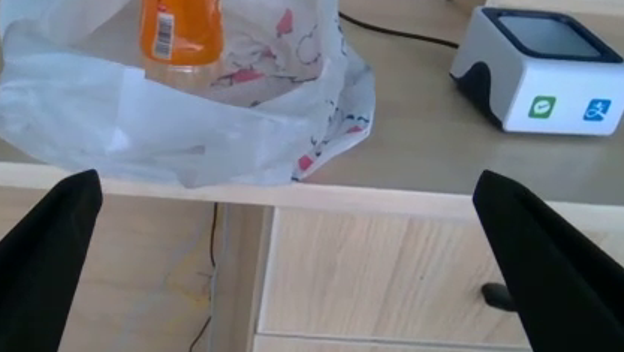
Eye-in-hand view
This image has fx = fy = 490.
- How far is the point at (144, 312) from me, looking through this camera? I need it in centimeters.
- 101.1 cm
- Seen from the camera, which is farther off, the point at (440, 15) or the point at (214, 3)?
- the point at (440, 15)
- How much distance separates the camera from the point at (561, 265)? I need it in centimeters.
- 9.9 cm
- Tell me how far into the scene the point at (491, 195) sits, measured from the camera. I need it in centimeters.
- 12.9 cm
- I need the actual distance from the point at (144, 312) to the point at (214, 3), not the on-screen one. I need it in centimeters.
- 81.4 cm
